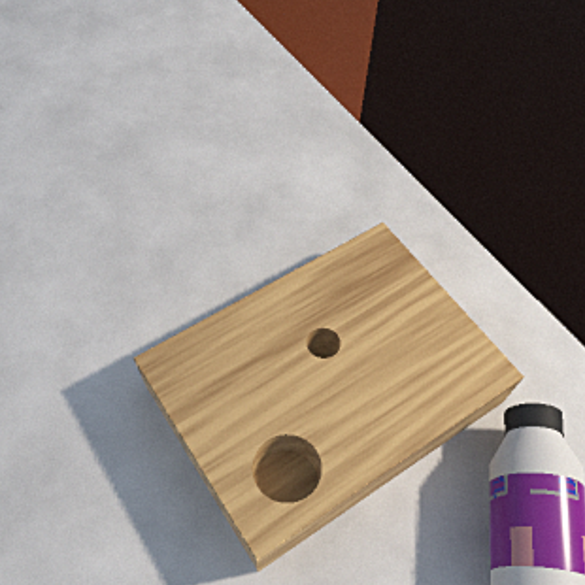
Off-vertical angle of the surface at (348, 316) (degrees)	90
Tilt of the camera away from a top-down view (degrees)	32
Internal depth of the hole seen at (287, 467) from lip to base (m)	0.027
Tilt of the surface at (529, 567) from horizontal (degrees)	32
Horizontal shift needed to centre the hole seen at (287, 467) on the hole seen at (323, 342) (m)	0.073
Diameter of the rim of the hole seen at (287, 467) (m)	0.035
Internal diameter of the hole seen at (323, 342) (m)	0.019
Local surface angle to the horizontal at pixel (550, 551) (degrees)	9
